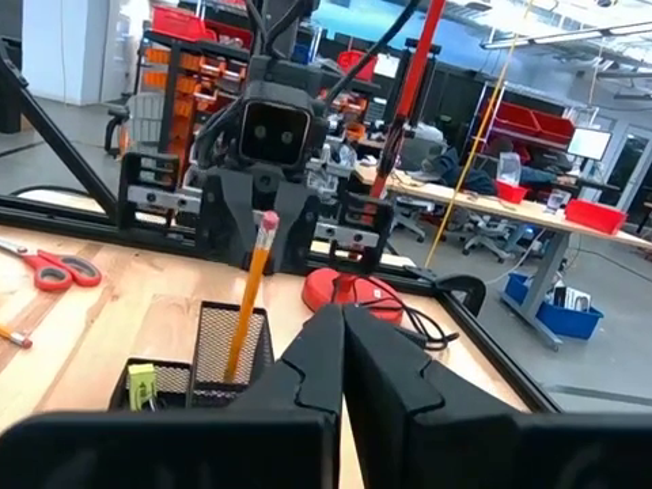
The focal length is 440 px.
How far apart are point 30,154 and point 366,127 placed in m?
2.743

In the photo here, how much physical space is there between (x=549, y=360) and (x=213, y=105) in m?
2.341

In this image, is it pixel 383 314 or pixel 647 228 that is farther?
pixel 647 228

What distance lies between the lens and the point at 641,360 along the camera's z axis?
115.65 inches

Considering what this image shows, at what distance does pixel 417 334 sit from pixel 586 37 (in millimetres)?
5260

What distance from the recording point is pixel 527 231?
13.614ft

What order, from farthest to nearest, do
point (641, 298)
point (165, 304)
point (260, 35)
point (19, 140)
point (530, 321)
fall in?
point (641, 298) → point (19, 140) → point (530, 321) → point (165, 304) → point (260, 35)

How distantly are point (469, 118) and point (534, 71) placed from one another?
114.3cm

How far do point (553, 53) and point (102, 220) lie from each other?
536.1cm

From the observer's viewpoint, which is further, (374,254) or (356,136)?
(356,136)

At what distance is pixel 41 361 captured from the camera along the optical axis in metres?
0.370

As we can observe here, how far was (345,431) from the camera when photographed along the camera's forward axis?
398mm

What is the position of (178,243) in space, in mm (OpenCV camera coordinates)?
(-222, -1, 647)

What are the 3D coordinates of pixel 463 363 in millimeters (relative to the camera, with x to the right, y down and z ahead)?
(175, 153, 575)

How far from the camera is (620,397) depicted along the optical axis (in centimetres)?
240.3

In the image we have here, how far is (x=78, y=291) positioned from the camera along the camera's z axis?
488 millimetres

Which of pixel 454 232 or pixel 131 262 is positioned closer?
pixel 131 262

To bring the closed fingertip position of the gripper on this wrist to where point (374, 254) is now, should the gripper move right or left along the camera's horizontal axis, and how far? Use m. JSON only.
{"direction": "right", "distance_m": 0.031}

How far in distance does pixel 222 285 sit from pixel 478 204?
79.21 inches

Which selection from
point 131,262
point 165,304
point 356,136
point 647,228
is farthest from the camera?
point 647,228

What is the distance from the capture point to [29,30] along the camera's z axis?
160.14 inches

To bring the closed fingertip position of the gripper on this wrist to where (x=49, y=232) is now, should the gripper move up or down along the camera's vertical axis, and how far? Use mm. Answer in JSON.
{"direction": "up", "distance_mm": 35}

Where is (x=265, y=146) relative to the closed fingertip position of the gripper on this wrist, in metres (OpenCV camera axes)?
(-0.044, -0.086, 0.188)

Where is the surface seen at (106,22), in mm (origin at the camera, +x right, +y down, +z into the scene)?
(-2321, -2347, 4463)

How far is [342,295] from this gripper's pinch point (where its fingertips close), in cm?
48.2

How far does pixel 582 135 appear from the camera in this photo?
4.230 m

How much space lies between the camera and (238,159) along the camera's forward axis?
0.301 meters
